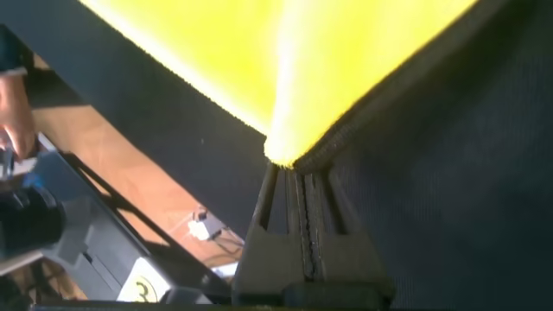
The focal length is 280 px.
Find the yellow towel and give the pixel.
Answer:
(285, 148)

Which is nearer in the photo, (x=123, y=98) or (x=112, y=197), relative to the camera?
(x=123, y=98)

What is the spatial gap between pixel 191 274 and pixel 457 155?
29.5 centimetres

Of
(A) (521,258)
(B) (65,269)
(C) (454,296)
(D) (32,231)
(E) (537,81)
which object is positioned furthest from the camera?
(B) (65,269)

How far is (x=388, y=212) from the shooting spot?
0.20 metres

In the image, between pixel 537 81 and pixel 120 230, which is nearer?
pixel 537 81

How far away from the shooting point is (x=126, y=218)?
352mm

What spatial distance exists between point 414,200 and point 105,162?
1790 mm

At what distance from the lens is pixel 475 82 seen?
0.501ft

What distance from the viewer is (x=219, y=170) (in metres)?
0.27

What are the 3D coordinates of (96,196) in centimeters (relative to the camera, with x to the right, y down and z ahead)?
(-22.5, 4.8, 35.2)

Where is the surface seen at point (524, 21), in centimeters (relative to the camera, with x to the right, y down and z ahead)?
(12.4, -6.8, 13.7)

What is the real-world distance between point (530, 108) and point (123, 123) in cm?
35.6

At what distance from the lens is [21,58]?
0.70 metres

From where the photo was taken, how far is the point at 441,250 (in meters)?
0.18

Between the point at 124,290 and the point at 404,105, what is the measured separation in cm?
36.5

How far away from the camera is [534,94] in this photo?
141 millimetres

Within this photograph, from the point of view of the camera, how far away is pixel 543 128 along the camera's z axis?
0.468 ft
